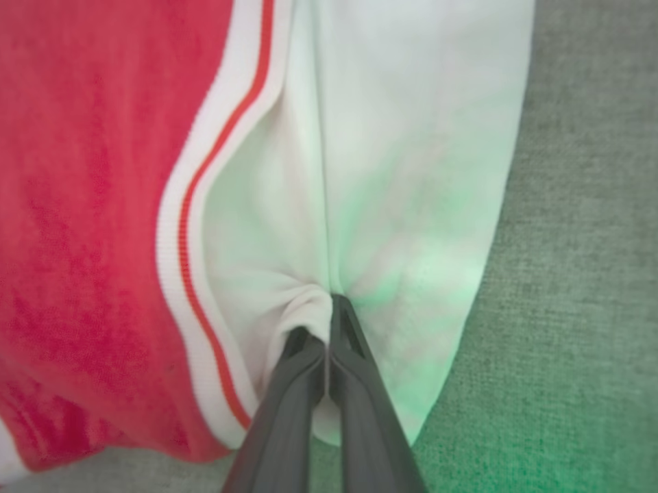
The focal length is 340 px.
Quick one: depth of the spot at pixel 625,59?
0.07 m
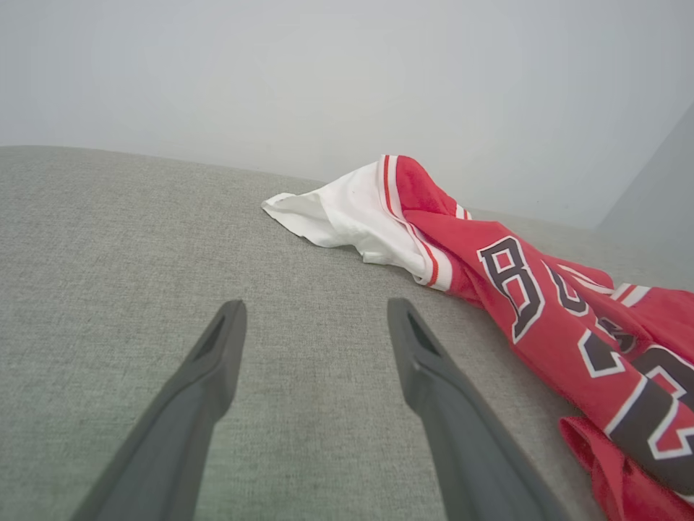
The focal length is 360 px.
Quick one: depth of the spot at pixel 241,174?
0.34 m
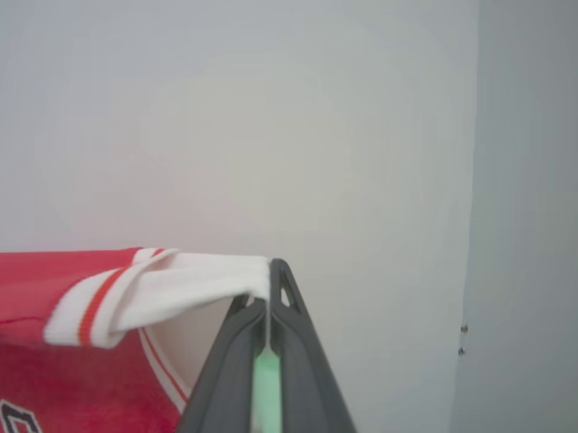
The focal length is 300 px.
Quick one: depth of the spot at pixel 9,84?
0.24 m
